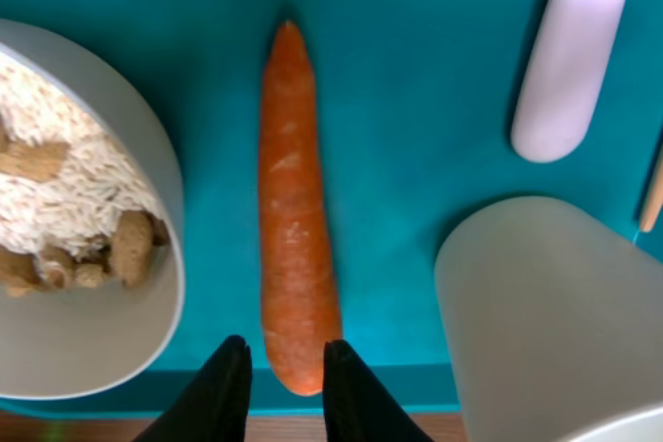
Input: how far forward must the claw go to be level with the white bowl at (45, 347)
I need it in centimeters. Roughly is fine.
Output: Roughly 4 cm.
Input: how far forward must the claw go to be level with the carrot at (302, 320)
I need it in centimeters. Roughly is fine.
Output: Roughly 4 cm.
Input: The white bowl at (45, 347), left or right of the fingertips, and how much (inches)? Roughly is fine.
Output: Just about 3 in to the left.
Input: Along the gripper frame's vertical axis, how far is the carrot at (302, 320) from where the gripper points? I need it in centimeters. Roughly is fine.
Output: Go 3 cm down.
